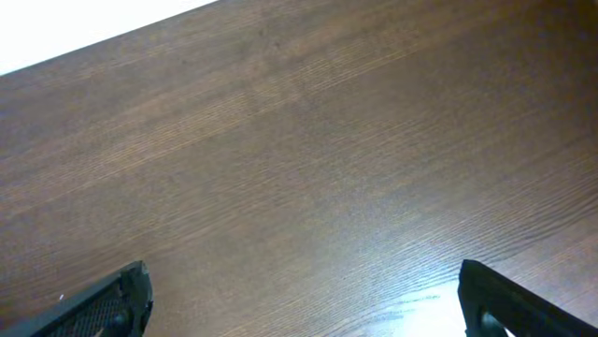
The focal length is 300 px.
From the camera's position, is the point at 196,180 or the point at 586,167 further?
the point at 586,167

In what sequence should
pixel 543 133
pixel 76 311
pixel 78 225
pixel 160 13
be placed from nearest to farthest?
pixel 76 311, pixel 78 225, pixel 160 13, pixel 543 133

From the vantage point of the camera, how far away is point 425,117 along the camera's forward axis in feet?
1.213

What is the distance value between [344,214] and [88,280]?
28.1 centimetres

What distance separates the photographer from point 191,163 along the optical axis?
337 mm

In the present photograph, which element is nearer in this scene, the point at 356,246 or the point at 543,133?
the point at 356,246

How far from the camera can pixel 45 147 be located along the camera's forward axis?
324 millimetres

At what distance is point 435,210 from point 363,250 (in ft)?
0.326

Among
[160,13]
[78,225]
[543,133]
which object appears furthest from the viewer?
[543,133]

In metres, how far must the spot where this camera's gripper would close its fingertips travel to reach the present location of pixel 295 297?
0.259

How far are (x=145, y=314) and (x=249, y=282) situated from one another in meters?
0.249

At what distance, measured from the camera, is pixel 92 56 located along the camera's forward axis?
0.341m

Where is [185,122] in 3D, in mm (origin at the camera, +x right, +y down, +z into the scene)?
(-125, -51, 342)

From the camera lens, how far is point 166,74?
34.6cm

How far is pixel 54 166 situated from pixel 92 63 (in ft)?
0.398

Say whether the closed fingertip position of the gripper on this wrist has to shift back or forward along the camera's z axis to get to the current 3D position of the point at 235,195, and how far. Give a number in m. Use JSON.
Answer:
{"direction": "forward", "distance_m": 0.243}

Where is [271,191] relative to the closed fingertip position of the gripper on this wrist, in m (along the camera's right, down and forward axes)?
(-0.028, -0.008, 0.247)

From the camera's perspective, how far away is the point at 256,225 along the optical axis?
336 millimetres

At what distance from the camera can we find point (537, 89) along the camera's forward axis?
38.9 centimetres

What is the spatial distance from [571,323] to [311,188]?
11.36 inches

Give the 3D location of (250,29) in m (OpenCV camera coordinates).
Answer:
(-0.054, -0.165, 0.362)

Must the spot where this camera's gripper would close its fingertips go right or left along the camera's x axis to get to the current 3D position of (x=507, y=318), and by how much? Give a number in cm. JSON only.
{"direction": "right", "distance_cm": 5.1}

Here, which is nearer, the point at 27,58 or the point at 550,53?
the point at 27,58

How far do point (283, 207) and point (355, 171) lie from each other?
0.093 meters

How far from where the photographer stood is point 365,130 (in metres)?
0.361

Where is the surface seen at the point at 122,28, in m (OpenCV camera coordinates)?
(-0.198, -0.159, 0.344)

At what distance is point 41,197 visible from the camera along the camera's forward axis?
31.8cm
